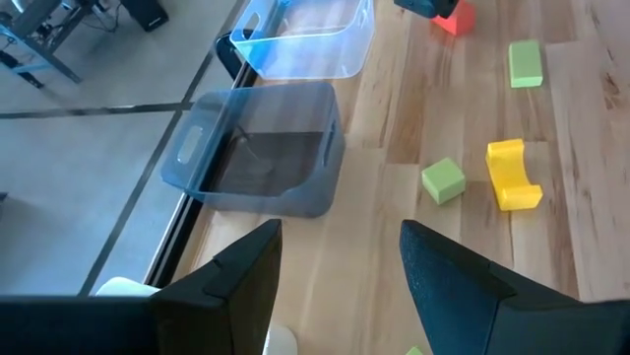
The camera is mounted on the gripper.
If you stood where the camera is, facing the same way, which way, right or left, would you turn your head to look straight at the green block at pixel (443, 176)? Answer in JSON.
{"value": "right"}
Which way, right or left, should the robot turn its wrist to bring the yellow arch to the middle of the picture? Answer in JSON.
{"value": "right"}
